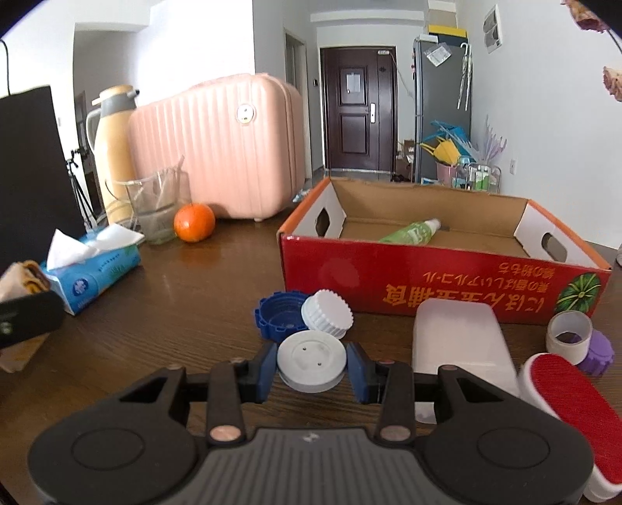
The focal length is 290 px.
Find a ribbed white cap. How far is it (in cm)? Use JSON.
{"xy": [329, 311], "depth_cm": 21.4}
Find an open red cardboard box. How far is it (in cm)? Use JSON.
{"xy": [428, 272], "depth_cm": 21.4}
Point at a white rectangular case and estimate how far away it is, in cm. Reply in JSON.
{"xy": [461, 342], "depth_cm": 16.1}
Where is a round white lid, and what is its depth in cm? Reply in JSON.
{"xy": [311, 361], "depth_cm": 12.4}
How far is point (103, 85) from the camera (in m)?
2.373
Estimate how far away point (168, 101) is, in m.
0.360
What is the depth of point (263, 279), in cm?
31.3
